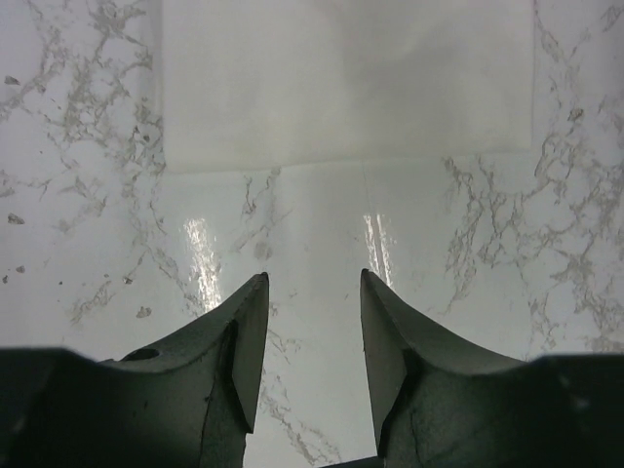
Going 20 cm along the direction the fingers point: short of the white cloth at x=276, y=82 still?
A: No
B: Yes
A
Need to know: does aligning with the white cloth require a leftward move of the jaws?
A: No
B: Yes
B
